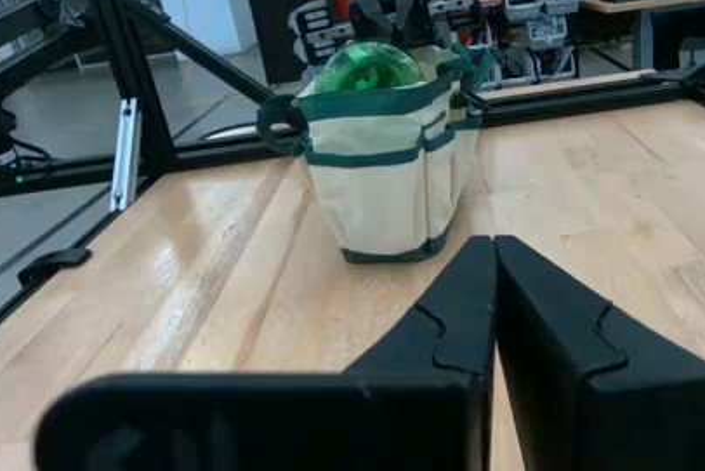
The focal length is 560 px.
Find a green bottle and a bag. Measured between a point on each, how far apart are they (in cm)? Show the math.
Green bottle: at (368, 65), depth: about 43.1 cm
Bag: at (384, 148), depth: about 41.7 cm
Gap across the image: about 6.6 cm
Depth gap = 43.1 - 41.7 = 1.4 cm
Straight-line distance = sqrt(gap across the image^2 + depth gap^2) = sqrt(6.6^2 + 1.4^2) = 6.7 cm
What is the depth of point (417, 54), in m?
0.552
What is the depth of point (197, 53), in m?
0.708
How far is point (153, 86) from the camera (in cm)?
73.5
